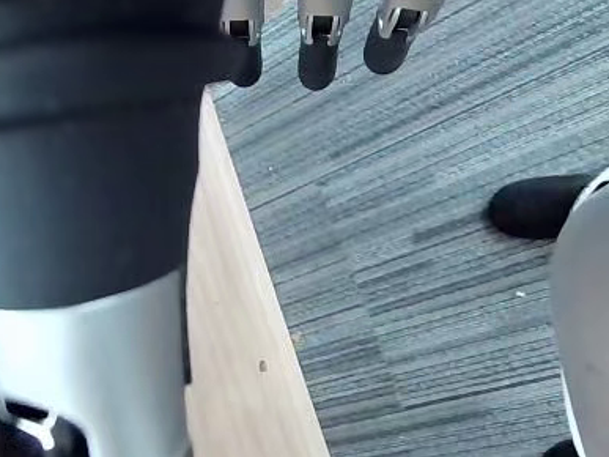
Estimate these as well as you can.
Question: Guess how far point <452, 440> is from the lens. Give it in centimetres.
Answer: 63.8 cm

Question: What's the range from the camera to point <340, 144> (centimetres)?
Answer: 68.4 cm

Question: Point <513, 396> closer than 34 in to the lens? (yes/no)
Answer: yes

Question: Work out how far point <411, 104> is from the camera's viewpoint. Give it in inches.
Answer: 25.4 in

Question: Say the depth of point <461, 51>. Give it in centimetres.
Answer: 61.8 cm

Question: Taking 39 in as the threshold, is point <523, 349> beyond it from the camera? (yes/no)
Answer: no

